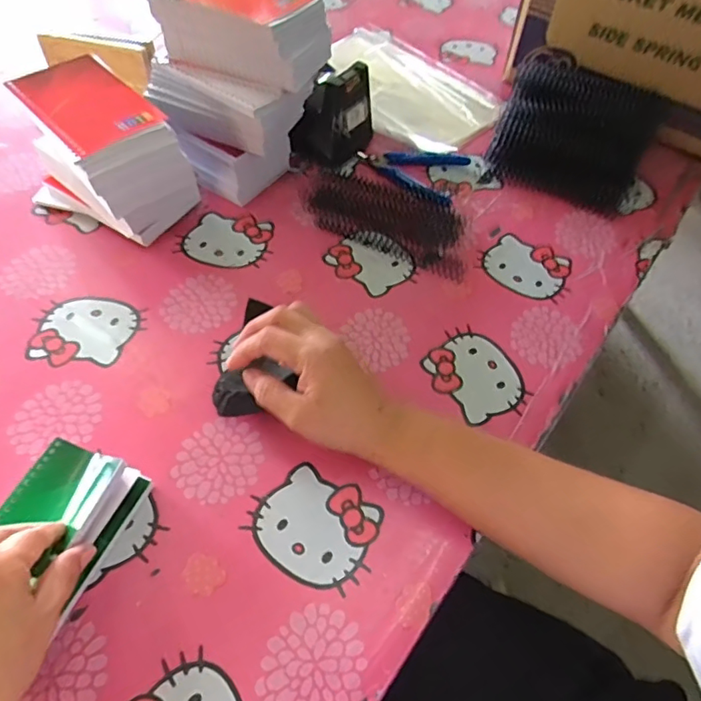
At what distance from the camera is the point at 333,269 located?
0.505 m

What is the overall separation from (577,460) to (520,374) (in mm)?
1083

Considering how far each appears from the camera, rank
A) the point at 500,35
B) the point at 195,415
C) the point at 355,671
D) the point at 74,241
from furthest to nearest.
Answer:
the point at 500,35 > the point at 74,241 > the point at 195,415 > the point at 355,671

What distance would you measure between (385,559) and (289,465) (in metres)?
0.095

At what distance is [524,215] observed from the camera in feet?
1.848

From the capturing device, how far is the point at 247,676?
31.9 centimetres

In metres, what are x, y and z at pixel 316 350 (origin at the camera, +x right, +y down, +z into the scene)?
(-0.022, 0.000, 0.347)

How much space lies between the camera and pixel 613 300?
0.504 meters

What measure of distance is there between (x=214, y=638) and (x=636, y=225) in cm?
54.8

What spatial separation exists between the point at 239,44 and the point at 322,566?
419 mm

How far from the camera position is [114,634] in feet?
1.075

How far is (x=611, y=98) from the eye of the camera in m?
0.592

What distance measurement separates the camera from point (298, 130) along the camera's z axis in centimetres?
56.4

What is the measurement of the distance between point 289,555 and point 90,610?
5.03 inches

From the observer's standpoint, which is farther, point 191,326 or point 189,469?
point 191,326

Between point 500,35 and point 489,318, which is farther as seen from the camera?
point 500,35

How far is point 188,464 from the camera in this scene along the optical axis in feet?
1.282

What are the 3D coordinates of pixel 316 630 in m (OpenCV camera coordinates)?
(-0.022, 0.176, 0.334)

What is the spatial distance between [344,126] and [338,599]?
0.452 m

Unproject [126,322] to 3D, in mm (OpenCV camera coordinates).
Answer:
(-195, -25, 461)

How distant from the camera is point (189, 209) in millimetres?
541

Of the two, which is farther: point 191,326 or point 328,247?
point 328,247

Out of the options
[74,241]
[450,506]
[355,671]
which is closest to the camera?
[355,671]
